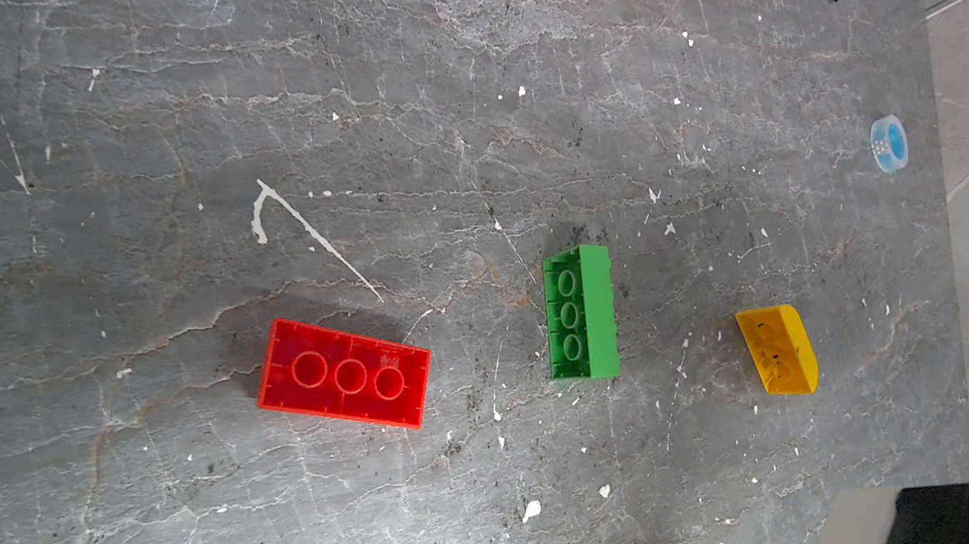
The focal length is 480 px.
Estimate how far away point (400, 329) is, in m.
0.223
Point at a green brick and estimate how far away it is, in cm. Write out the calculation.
Pixel: (584, 345)
Edge pixels: (575, 248), (586, 377)
Span in pixels = √((586 - 575)² + (377 - 248)²) = 129 px
Actual span ≈ 6.3 cm
Distance = focal length × actual span / span in pixels = 480 × 6.3 / 129 = 23.4 cm
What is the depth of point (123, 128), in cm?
17.7
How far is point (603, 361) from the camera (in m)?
0.240
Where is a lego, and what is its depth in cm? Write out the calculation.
Pixel: (333, 374)
Edge pixels: (264, 362), (425, 386)
Span in pixels = √((425 - 264)² + (386 - 362)²) = 163 px
Actual span ≈ 6.3 cm
Distance = focal length × actual span / span in pixels = 480 × 6.3 / 163 = 18.6 cm
